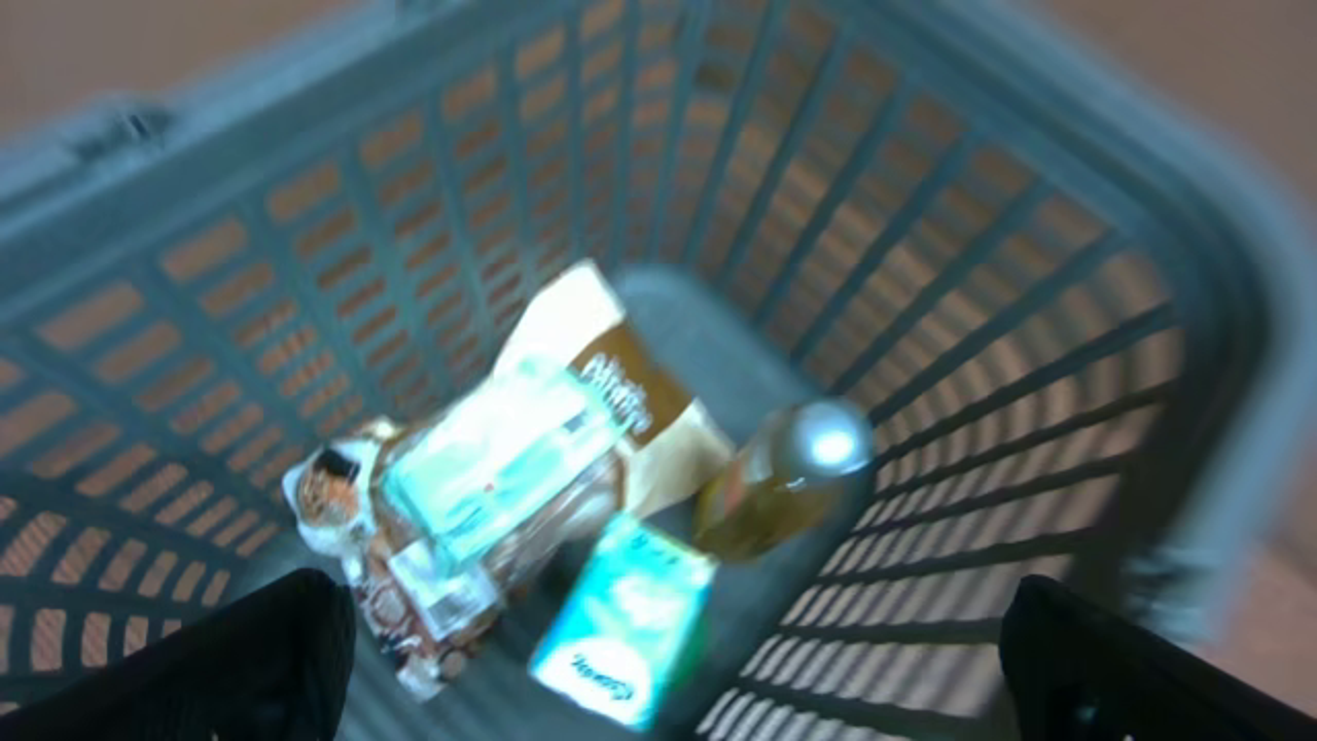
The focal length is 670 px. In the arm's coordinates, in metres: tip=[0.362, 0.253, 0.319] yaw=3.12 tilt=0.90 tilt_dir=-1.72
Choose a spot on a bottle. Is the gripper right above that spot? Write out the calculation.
Bottle: at (793, 472)
Where the gripper would land: (576, 652)
Gap right in the image ~ 0.081 m
Gap up in the image ~ 0.067 m
Image right, in the arm's axes = (cos(yaw), sin(yaw)) = (cos(3.12), sin(3.12)) = (-1.000, 0.022)
Image up, in the arm's axes = (-sin(yaw), cos(yaw)) = (-0.022, -1.000)
Move = gap right * image right + gap up * image up = 0.081 * (-1.000, 0.022) + 0.067 * (-0.022, -1.000) = (-0.082, -0.065) m
Goal = tip + move = (0.362, 0.253) + (-0.082, -0.065) = (0.280, 0.188) m
Distance to move = sqrt((-0.082)**2 + (-0.065)**2) = 0.105 m
Lined up (within 0.02 m)? 0.105 >= 0.02, so no
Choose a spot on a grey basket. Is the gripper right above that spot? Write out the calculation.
Grey basket: at (898, 215)
Where the gripper would land: (576, 652)
Gap right in the image ~ 0.142 m
Gap up in the image ~ 0.198 m
Image right, in the arm's axes = (cos(yaw), sin(yaw)) = (cos(3.12), sin(3.12)) = (-1.000, 0.022)
Image up, in the arm's axes = (-sin(yaw), cos(yaw)) = (-0.022, -1.000)
Move = gap right * image right + gap up * image up = 0.142 * (-1.000, 0.022) + 0.198 * (-0.022, -1.000) = (-0.146, -0.195) m
Goal = tip + move = (0.362, 0.253) + (-0.146, -0.195) = (0.216, 0.058) m
Distance to move = sqrt((-0.146)**2 + (-0.195)**2) = 0.244 m
Lined up (within 0.02 m)? 0.244 >= 0.02, so no
